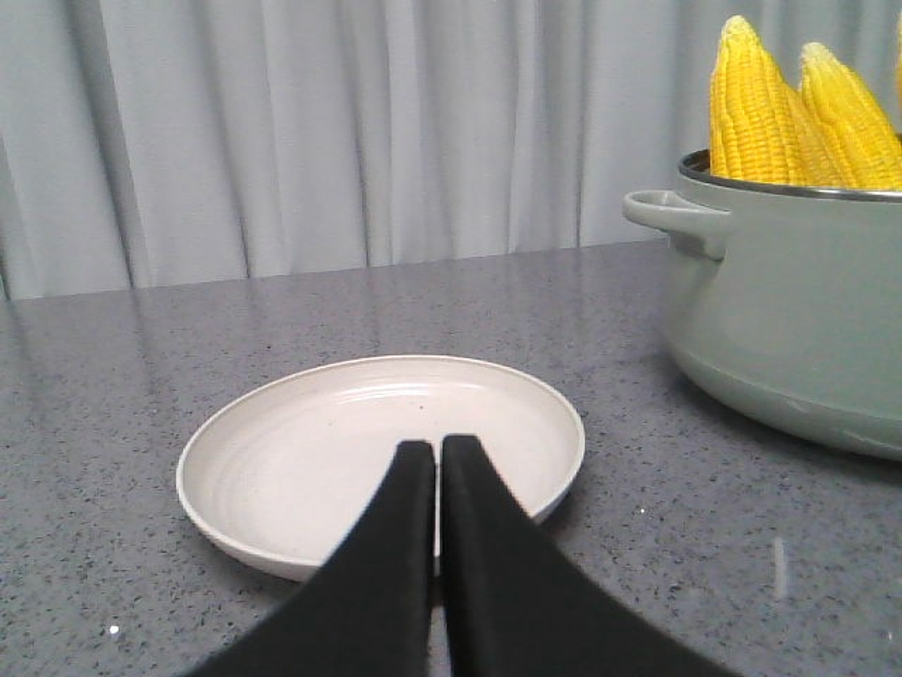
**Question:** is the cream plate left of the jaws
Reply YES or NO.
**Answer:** YES

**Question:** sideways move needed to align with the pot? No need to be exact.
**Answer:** right 7 inches

